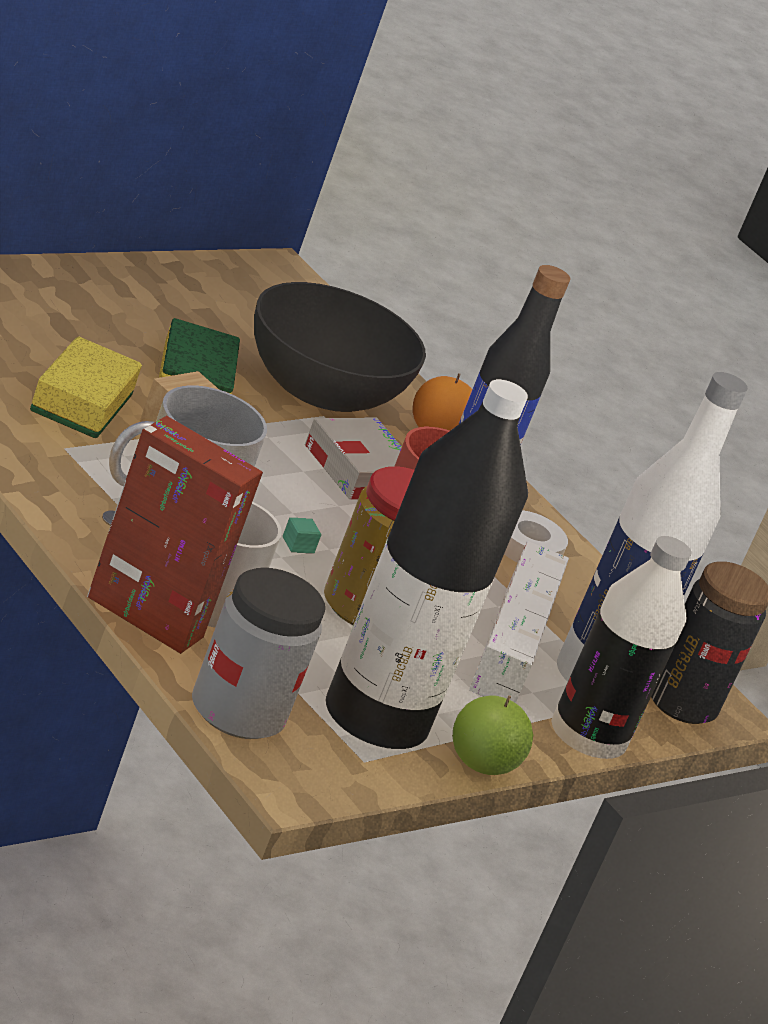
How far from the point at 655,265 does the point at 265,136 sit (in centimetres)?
252.6

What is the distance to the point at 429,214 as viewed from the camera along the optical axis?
5106 mm

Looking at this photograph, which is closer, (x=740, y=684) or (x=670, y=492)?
(x=670, y=492)

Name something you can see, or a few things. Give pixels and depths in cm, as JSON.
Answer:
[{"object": "bottle", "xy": [433, 576], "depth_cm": 213.4}, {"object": "box", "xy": [352, 450], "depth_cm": 253.5}]

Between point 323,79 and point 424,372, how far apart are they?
70.60 inches

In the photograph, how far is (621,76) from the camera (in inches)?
237.63

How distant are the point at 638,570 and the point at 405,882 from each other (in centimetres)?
125.7

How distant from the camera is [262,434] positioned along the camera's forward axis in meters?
2.370

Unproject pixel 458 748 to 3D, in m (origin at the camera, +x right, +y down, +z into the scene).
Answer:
(0.059, 0.186, 2.213)

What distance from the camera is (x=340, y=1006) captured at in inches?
125.74

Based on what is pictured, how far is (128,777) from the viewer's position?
3.421 m

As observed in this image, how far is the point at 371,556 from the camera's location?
7.581ft

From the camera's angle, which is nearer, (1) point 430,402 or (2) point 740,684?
(1) point 430,402

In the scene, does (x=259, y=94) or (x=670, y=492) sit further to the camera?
(x=259, y=94)

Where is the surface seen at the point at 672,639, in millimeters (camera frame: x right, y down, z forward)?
(231, 102, 2254)

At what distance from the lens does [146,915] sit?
321.7cm

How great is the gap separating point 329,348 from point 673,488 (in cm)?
54.0

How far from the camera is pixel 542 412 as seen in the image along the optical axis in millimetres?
4593
